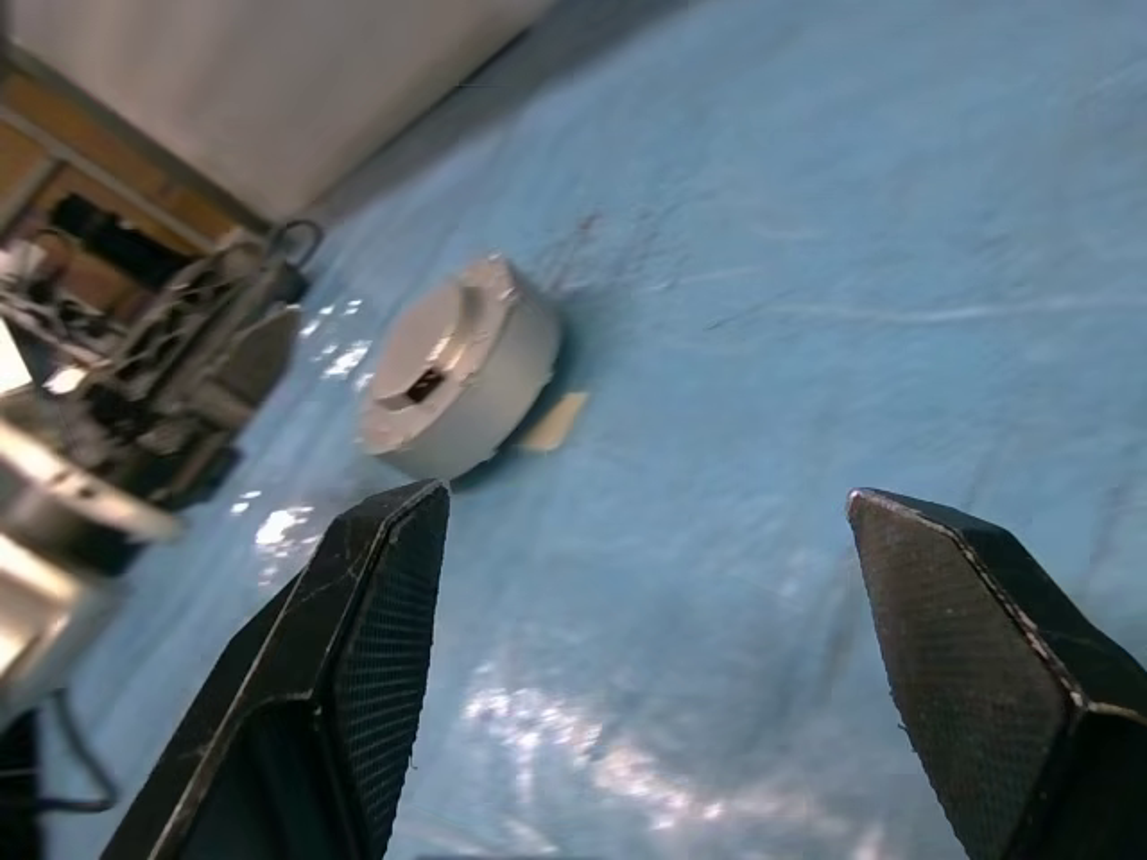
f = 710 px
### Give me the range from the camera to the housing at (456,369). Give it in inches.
10 in.

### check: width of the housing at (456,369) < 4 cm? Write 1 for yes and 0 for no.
0

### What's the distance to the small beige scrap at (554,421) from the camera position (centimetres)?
About 26 cm.

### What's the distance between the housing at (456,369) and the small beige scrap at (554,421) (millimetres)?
Close to 41 mm.

